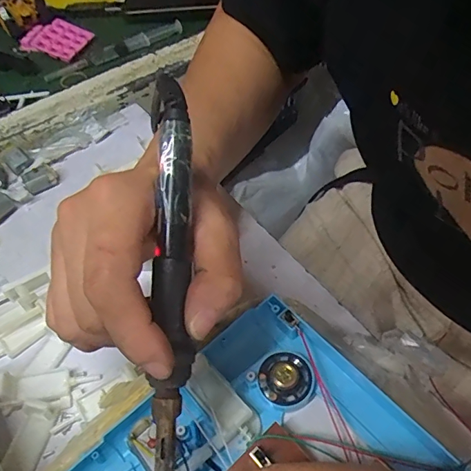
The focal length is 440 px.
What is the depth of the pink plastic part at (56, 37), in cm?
53.3
